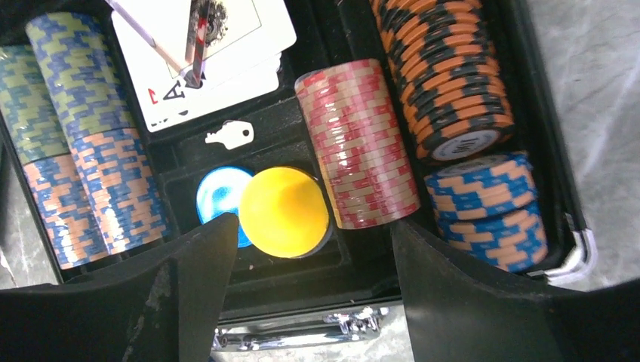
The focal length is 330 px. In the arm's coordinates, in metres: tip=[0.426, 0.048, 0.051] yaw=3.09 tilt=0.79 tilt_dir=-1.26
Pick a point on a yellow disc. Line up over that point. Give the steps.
Yellow disc: at (283, 214)
Spot straight below the gripper: (327, 210)
Offset right in the picture ~ -0.025 m
Offset up in the picture ~ -0.003 m
Picture right, in the arm's axes = (cos(yaw), sin(yaw)) = (cos(3.09), sin(3.09)) = (-0.999, 0.052)
Picture up, in the arm's axes = (-sin(yaw), cos(yaw)) = (-0.052, -0.999)
Move = offset right * picture right + offset up * picture up = -0.025 * (-0.999, 0.052) + (-0.003) * (-0.052, -0.999) = (0.025, 0.002) m
Target = tip + move = (0.426, 0.048) + (0.025, 0.002) = (0.451, 0.050) m
Length of the move = sqrt(0.025**2 + 0.002**2) = 0.025 m
Lined up before the move (within 0.02 m)? 0.025 >= 0.02, so no
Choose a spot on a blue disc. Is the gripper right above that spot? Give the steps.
Blue disc: at (225, 181)
Spot straight below the gripper: (327, 210)
Offset right in the picture ~ -0.066 m
Offset up in the picture ~ 0.012 m
Picture right, in the arm's axes = (cos(yaw), sin(yaw)) = (cos(3.09), sin(3.09)) = (-0.999, 0.052)
Picture up, in the arm's axes = (-sin(yaw), cos(yaw)) = (-0.052, -0.999)
Move = offset right * picture right + offset up * picture up = -0.066 * (-0.999, 0.052) + 0.012 * (-0.052, -0.999) = (0.065, -0.015) m
Target = tip + move = (0.426, 0.048) + (0.065, -0.015) = (0.491, 0.033) m
Length of the move = sqrt(0.065**2 + (-0.015)**2) = 0.067 m
Lined up (within 0.02 m)? 0.067 >= 0.02, so no
